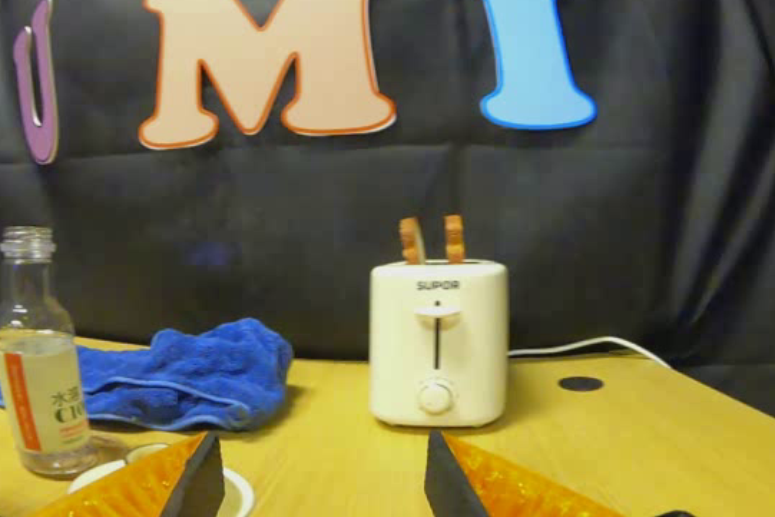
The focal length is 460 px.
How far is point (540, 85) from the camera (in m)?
0.592
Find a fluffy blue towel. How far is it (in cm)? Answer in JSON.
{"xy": [191, 383], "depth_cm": 41.0}
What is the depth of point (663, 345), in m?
0.565
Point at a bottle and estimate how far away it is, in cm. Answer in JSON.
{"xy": [30, 325], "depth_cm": 26.3}
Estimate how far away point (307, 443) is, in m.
0.381
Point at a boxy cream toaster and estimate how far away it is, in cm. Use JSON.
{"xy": [439, 300], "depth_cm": 39.4}
